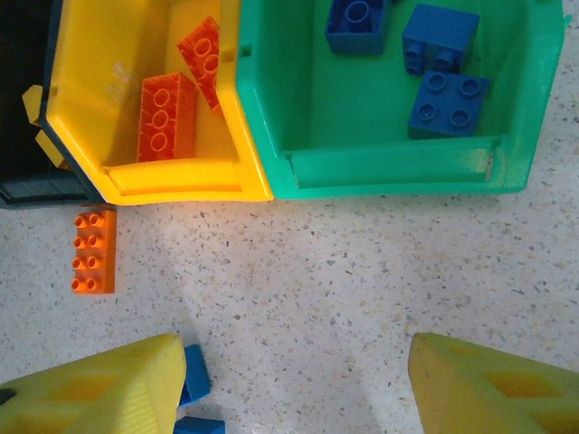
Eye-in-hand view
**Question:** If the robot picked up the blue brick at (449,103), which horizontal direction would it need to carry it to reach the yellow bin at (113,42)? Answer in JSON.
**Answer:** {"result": "left"}

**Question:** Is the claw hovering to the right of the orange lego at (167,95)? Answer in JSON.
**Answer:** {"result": true}

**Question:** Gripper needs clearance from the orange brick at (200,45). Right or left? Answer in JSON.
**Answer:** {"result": "right"}

